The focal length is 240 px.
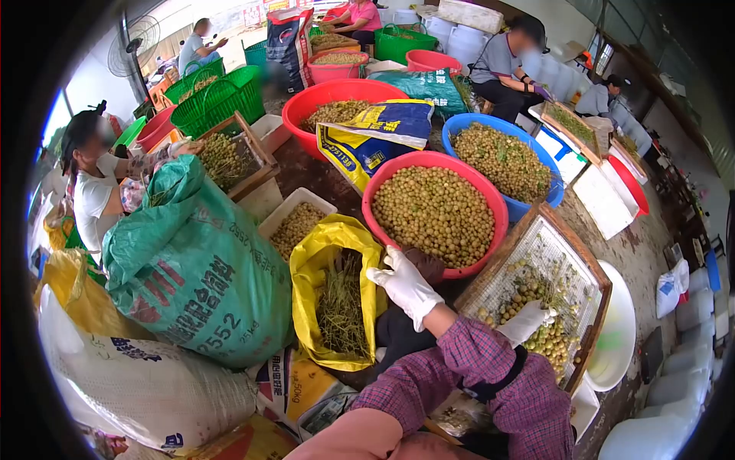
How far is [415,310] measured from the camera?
0.950 ft

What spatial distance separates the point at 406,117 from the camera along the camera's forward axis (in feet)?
2.875

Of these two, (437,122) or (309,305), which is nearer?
(309,305)

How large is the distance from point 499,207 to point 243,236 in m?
0.719

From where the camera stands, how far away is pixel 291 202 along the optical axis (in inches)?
32.05

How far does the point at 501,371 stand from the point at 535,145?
97.3cm

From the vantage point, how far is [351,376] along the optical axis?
67.0 cm

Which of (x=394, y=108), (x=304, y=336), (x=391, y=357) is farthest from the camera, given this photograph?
(x=394, y=108)

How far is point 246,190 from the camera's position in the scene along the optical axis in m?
0.580

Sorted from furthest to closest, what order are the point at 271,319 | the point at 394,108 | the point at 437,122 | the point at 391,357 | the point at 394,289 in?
the point at 437,122
the point at 394,108
the point at 271,319
the point at 391,357
the point at 394,289

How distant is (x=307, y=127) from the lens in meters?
1.001

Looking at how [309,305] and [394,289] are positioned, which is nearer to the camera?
[394,289]

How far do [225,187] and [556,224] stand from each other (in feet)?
3.348

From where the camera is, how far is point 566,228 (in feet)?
1.829

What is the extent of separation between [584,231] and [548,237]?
471 millimetres

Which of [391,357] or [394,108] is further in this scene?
[394,108]

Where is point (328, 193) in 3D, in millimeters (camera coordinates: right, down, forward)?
(-253, -207, 948)

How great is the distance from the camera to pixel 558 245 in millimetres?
562

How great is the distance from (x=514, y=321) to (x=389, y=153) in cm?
72.0

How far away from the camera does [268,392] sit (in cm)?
59.8

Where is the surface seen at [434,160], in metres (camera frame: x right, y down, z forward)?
(0.162, -0.289, 0.773)

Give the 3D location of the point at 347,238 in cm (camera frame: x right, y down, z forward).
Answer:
(-11.1, -1.2, 62.7)

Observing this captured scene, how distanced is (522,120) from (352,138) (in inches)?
34.54
